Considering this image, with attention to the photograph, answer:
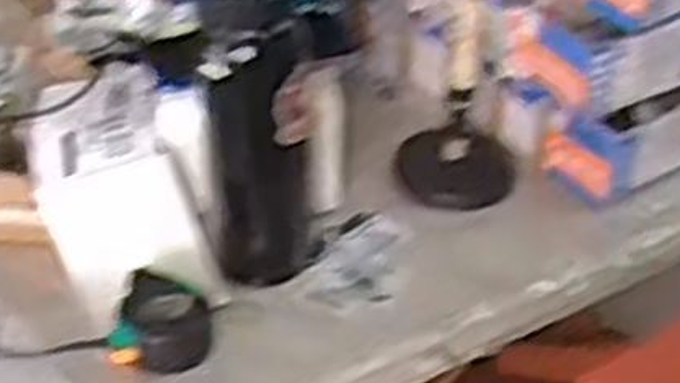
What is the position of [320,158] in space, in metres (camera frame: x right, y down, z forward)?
(-0.016, -0.027, 1.053)

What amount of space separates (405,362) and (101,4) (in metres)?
0.586

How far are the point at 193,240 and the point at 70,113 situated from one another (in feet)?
0.502

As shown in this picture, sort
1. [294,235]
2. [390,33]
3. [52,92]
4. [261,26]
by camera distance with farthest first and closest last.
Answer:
1. [390,33]
2. [52,92]
3. [294,235]
4. [261,26]

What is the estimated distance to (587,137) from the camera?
1.053 meters

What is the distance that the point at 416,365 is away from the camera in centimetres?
94.8

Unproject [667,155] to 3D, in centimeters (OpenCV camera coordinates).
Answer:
(28.3, -3.1, 109.4)

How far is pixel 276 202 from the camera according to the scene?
99.0 centimetres

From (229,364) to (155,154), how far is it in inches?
7.62

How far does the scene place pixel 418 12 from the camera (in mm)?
1200

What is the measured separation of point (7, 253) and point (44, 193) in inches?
2.38

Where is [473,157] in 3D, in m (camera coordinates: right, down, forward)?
(0.120, -0.031, 1.152)

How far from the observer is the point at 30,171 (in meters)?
1.032

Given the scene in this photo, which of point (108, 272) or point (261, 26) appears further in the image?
point (108, 272)

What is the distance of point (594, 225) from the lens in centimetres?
108.4

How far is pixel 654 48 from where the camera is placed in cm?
105.7

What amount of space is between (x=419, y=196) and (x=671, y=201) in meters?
0.218

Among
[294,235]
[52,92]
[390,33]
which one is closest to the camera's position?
[294,235]

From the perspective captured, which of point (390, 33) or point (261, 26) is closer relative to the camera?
point (261, 26)

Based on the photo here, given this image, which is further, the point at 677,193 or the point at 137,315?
the point at 677,193

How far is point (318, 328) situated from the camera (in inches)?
37.39

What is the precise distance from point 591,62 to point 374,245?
9.18 inches

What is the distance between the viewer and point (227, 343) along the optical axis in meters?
0.939
